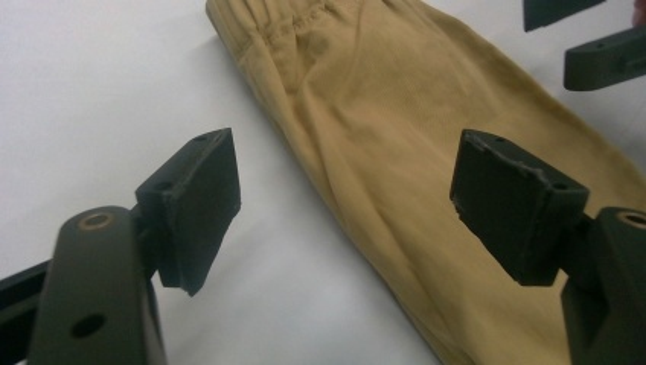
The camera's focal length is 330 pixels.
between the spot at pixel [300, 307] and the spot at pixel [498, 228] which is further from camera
I think the spot at pixel [300, 307].
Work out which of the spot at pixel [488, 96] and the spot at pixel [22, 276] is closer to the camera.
The spot at pixel [22, 276] is nearer the lens.
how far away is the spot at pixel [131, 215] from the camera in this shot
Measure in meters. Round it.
0.07m from the camera.
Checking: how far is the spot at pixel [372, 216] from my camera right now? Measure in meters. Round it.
0.14m, roughly.
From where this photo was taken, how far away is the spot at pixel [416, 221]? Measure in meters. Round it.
Its depth is about 0.14m.
